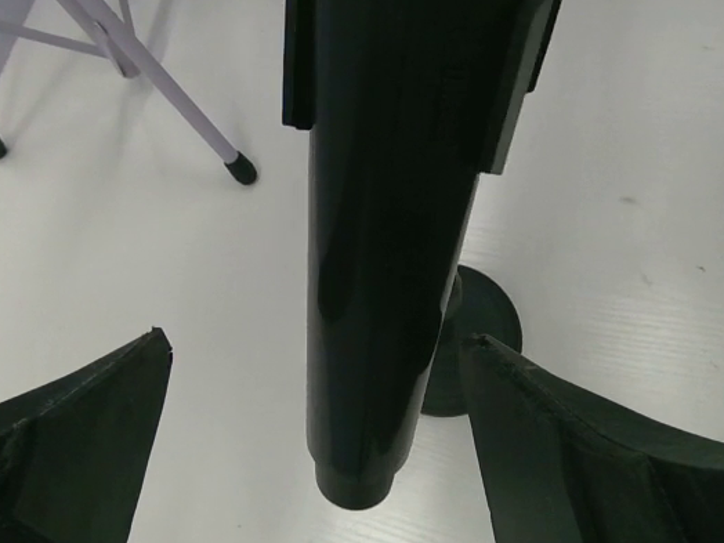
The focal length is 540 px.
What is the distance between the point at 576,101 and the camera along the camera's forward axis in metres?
0.433

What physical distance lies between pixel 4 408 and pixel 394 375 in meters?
0.077

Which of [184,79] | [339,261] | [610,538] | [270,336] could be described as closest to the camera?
[610,538]

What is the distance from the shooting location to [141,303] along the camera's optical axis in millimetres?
444

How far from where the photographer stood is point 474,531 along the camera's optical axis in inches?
13.79

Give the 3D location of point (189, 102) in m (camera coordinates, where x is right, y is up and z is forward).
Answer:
(-0.129, 0.127, 0.403)

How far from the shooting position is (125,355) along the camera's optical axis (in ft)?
0.398

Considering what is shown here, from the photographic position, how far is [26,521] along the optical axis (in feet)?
0.261

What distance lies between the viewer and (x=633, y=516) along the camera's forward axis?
0.066 m

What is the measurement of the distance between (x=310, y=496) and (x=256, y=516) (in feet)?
0.136

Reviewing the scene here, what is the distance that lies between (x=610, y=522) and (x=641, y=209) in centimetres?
37.6

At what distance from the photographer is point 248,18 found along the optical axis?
52.0cm

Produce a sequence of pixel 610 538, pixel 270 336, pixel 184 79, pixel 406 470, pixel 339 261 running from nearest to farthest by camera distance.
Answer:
1. pixel 610 538
2. pixel 339 261
3. pixel 406 470
4. pixel 270 336
5. pixel 184 79

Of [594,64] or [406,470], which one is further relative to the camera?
[594,64]

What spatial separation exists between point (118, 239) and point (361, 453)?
39.8 centimetres

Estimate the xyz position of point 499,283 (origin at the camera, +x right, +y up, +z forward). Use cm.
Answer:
(10.0, -0.9, 39.9)

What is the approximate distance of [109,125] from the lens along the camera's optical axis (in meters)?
0.509

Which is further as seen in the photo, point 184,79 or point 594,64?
point 184,79

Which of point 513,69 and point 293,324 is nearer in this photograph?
point 513,69

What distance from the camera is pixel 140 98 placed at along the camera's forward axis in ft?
1.681

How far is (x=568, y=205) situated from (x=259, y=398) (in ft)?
0.893

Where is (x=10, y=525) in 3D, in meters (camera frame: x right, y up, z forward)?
(-0.052, -0.037, 0.076)

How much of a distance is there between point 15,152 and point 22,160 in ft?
0.049
